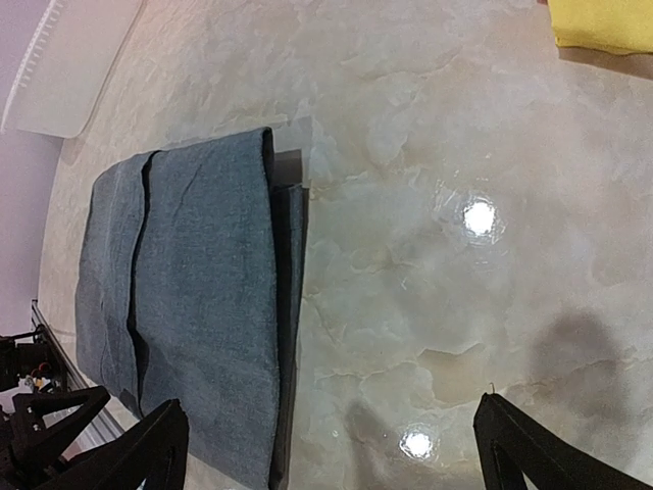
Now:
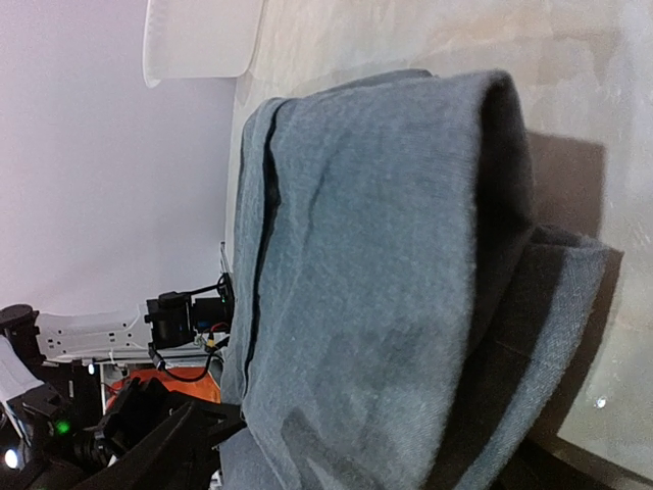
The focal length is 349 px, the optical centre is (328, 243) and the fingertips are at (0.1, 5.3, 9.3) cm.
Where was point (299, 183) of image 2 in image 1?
[176, 183]
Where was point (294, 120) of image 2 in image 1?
[172, 156]
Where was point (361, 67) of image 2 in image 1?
[186, 132]
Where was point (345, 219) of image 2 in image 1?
[207, 188]
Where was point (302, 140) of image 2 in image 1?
[182, 161]
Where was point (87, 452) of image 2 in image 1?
out of view
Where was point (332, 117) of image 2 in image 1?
[202, 148]
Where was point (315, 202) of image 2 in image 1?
[188, 188]
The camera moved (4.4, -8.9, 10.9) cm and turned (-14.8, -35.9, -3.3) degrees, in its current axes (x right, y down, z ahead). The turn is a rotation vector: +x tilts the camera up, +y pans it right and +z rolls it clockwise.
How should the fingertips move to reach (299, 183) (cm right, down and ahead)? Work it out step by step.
Same point in image 1: (176, 183)
Lens distortion: too large to triangulate
Depth by eye ≈ 10.7 cm
Right of the camera = (x - centre x) * depth / focal length = (299 - 328) * 10.7 / 349 = -0.9 cm
Down from the camera = (y - centre y) * depth / focal length = (183 - 243) * 10.7 / 349 = -1.8 cm
Offset = (right, down, depth) - fingertips = (-0.9, -1.8, 10.7) - (0.1, 5.3, 9.3) = (-1.0, -7.1, 1.4) cm
Would closing now pinch that exact spot? no
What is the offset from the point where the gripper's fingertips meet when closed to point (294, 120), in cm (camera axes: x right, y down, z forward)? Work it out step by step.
Same point in image 1: (172, 156)
Lens distortion: too large to triangulate
Depth by eye ≈ 11.0 cm
Right of the camera ≈ -1.1 cm
Down from the camera ≈ -4.1 cm
Offset = (right, down, depth) - fingertips = (-1.1, -4.1, 11.0) - (0.1, 5.3, 9.3) = (-1.2, -9.4, 1.7) cm
Would closing now pinch that exact spot? no
